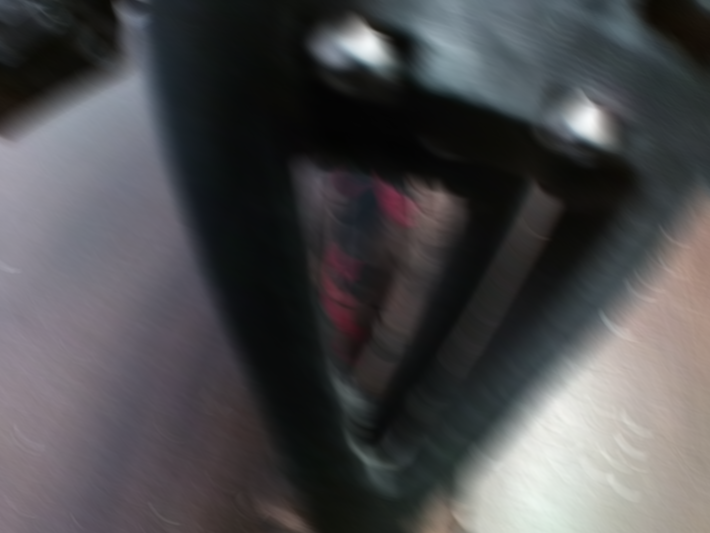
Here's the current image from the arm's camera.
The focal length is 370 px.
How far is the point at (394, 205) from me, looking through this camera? About 13.1 cm.
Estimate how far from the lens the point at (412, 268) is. About 11.3 cm.
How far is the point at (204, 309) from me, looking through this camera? About 13.0 cm.
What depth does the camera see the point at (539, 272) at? About 4.1 cm.
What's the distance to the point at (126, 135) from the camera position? About 20.0 cm.
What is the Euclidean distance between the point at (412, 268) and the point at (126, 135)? About 21.4 cm.
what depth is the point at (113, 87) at About 25.0 cm.
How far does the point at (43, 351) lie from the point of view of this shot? About 11.8 cm.
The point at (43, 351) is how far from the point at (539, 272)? About 17.9 cm.
